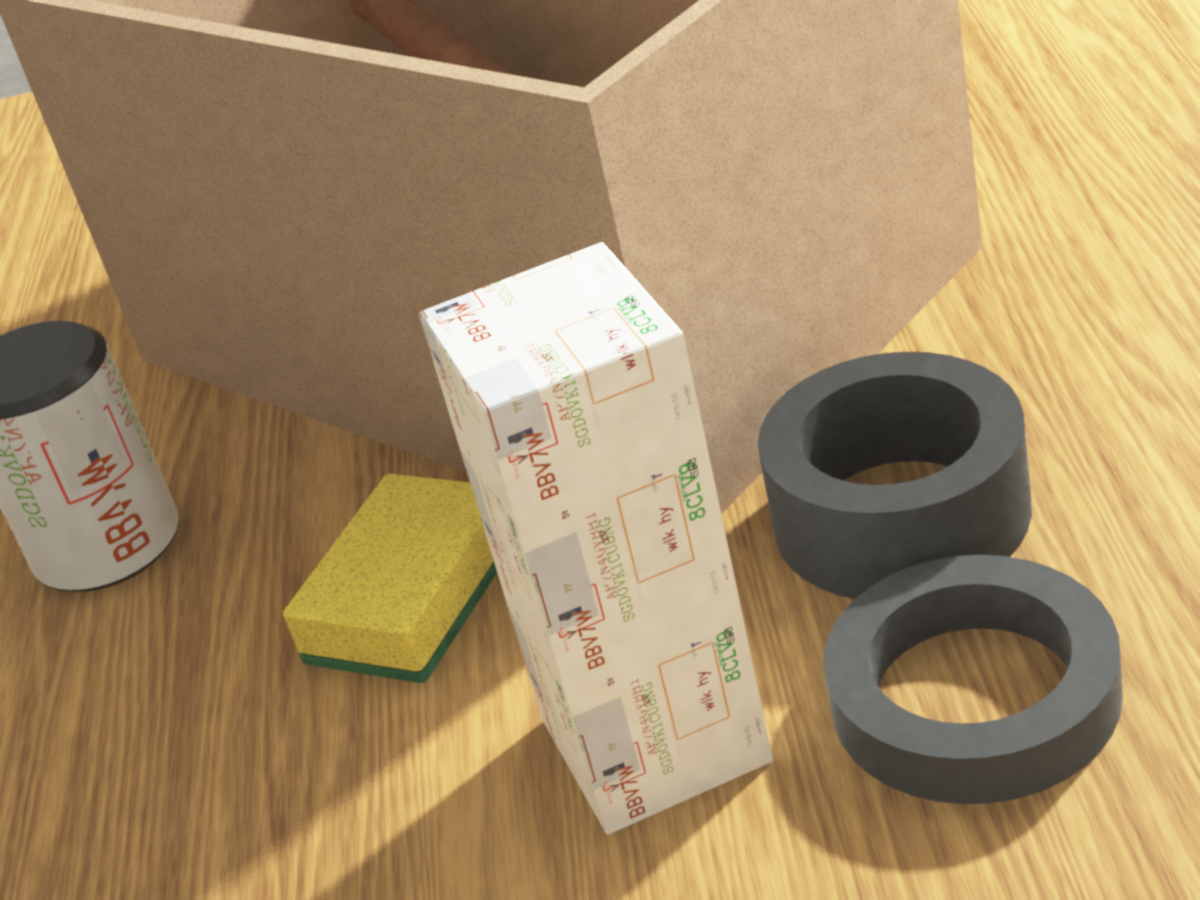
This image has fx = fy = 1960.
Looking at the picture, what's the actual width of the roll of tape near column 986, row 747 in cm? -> roughly 10.8 cm
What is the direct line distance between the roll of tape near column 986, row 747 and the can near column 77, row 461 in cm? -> roughly 42.6 cm
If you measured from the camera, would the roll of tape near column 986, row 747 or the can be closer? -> the roll of tape
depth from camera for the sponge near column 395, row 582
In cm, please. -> roughly 83.4 cm
